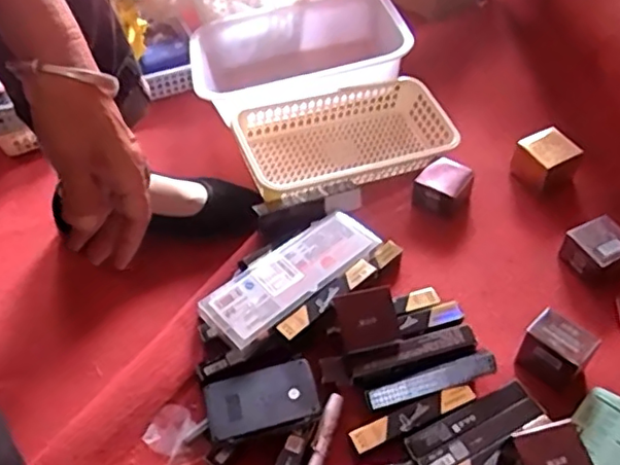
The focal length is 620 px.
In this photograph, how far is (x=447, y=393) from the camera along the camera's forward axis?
0.56 metres

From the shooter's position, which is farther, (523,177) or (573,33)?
(573,33)

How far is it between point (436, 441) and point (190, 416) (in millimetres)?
223

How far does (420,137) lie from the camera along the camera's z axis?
0.82 m

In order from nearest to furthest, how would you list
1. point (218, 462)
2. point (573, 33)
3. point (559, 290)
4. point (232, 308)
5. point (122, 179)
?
1. point (122, 179)
2. point (218, 462)
3. point (232, 308)
4. point (559, 290)
5. point (573, 33)

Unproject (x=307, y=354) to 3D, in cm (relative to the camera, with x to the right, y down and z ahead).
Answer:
(-0.2, 11.6, 59.1)

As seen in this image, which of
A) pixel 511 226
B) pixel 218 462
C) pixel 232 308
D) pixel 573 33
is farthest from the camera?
pixel 573 33

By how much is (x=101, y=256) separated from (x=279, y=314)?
8.36 inches

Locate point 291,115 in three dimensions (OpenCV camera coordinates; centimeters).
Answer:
(-2.2, -14.4, 76.3)

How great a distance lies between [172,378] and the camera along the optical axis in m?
0.60

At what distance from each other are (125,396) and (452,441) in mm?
303

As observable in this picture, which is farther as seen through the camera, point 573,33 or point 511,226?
point 573,33

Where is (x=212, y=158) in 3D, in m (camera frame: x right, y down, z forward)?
(-0.129, -0.097, 0.819)

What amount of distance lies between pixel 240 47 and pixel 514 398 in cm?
63.7

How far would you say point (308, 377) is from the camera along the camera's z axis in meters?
0.56

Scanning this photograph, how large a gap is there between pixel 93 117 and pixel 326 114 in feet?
1.50

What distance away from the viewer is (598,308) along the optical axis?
25.84 inches

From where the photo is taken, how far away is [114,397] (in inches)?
23.03

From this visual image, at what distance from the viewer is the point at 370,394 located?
55.5 centimetres

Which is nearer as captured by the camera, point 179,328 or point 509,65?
point 179,328

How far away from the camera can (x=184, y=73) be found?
2.861ft

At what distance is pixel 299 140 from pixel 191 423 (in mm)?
371

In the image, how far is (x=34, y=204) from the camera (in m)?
0.78
